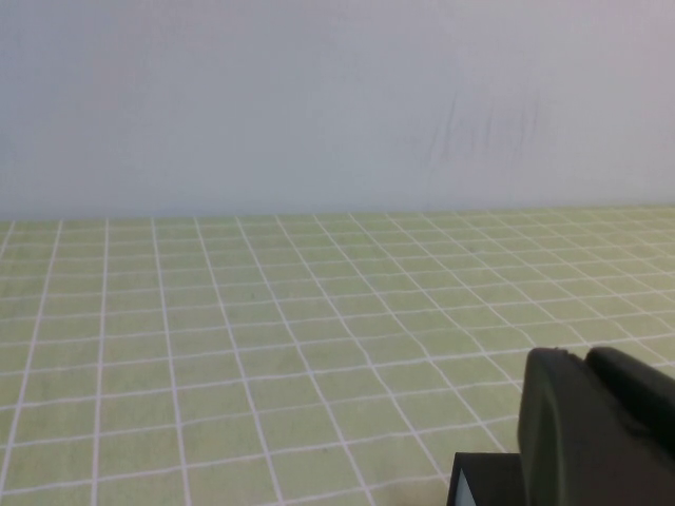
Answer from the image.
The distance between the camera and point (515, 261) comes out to 67.0 centimeters.
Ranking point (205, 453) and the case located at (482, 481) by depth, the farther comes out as point (205, 453).
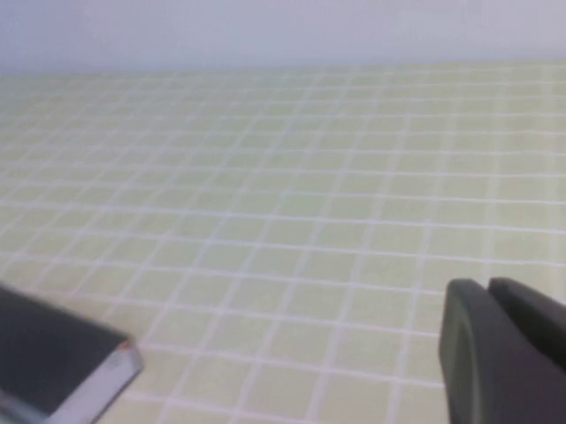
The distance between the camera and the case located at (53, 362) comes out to 35.6 centimeters.
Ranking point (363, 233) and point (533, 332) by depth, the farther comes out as point (363, 233).
